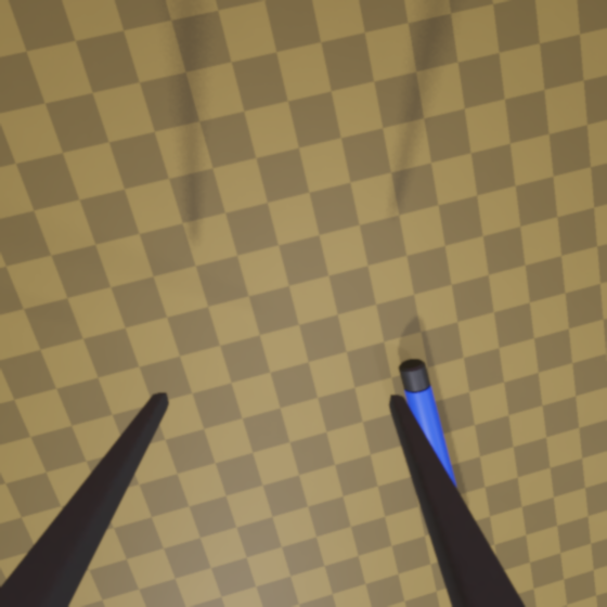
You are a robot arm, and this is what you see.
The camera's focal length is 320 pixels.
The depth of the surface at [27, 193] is 4.5 inches.
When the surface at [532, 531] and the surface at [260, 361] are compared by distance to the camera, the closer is the surface at [260, 361].
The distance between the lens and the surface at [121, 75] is 4.4 inches.
